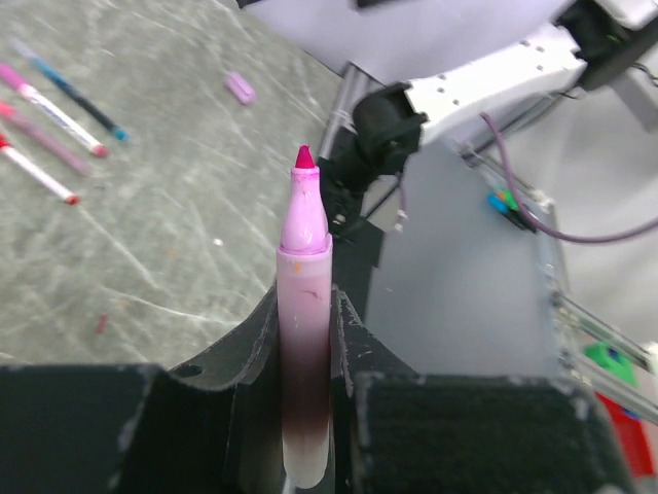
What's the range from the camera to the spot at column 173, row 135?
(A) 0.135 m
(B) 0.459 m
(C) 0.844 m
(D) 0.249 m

B

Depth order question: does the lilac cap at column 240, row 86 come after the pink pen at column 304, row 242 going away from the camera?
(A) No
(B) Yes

B

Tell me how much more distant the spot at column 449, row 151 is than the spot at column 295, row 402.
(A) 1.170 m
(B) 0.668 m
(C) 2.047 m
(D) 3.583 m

B

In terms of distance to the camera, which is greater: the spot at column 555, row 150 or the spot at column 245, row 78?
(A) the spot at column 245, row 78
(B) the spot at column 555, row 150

B

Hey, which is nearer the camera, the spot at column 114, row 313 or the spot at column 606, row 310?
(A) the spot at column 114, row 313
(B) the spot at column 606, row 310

A

